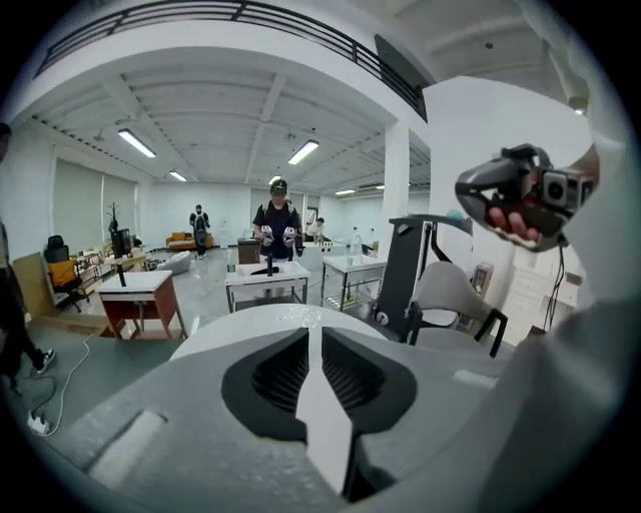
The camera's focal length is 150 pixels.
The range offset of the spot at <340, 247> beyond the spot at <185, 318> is 3.02m.
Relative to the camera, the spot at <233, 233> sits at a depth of 5.45m.
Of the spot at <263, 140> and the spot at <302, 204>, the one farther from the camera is the spot at <302, 204>.
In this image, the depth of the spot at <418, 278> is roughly 1.09m.
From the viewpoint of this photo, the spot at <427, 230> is 1.03m away.
